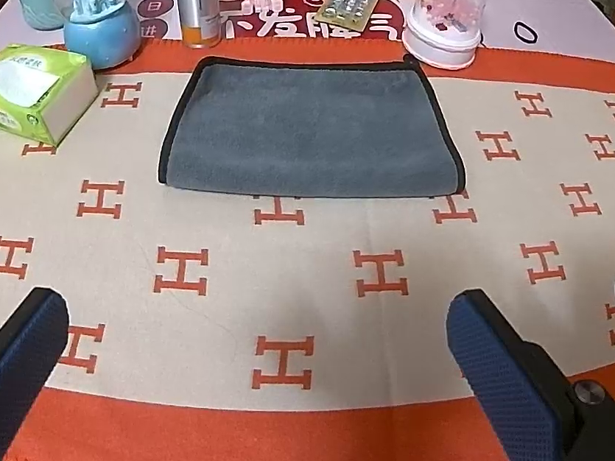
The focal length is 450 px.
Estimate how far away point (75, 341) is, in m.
0.341
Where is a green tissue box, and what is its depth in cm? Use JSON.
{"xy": [32, 93], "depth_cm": 43.9}
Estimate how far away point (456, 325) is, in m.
0.109
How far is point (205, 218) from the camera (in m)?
0.417
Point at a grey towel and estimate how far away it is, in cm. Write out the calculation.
Pixel: (309, 131)
Opposite edges: (167, 129), (446, 126)
Size in pixels = √((446 - 167)² + (129 - 126)²) = 279 px
Real size ≈ 29.8 cm
Depth = focal length · real size / size in pixels = 450 · 29.8 / 279 = 48.1 cm
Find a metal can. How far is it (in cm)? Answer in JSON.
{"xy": [198, 1], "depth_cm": 52.5}
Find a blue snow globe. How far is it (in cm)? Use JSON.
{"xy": [100, 10], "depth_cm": 51.1}
